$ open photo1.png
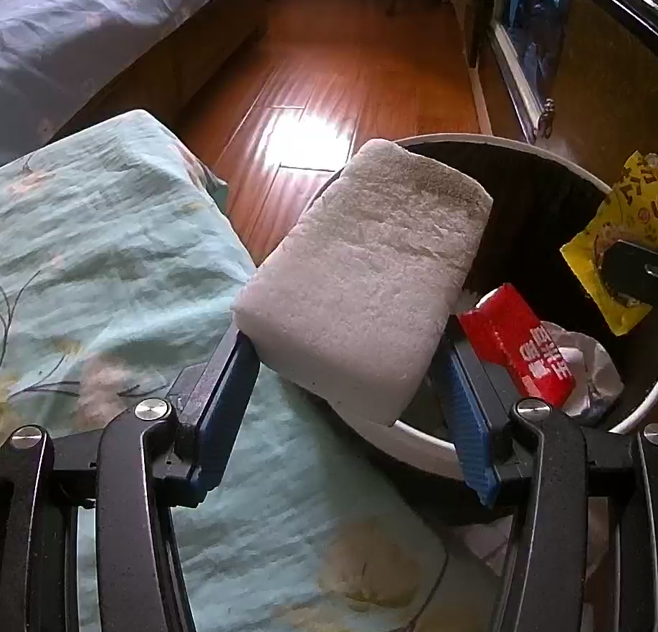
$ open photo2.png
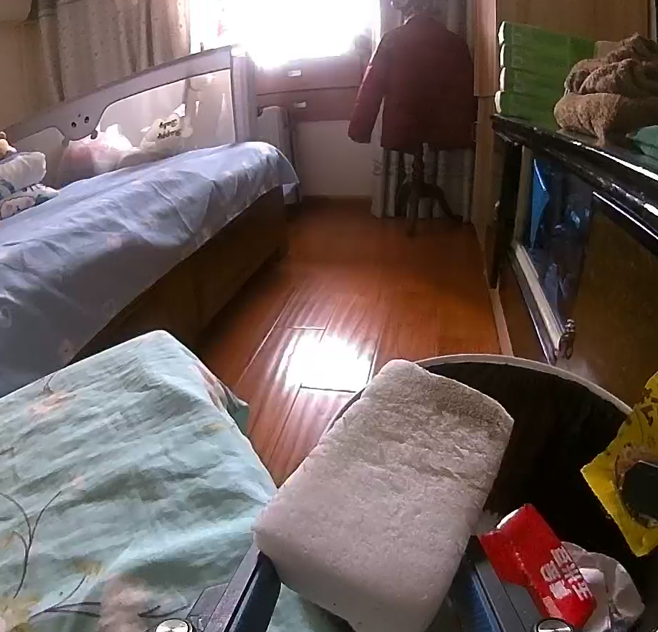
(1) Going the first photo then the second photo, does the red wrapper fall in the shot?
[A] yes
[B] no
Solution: [A]
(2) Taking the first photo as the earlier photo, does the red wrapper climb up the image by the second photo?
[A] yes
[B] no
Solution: [B]
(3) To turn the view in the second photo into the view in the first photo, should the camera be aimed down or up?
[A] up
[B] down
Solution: [B]
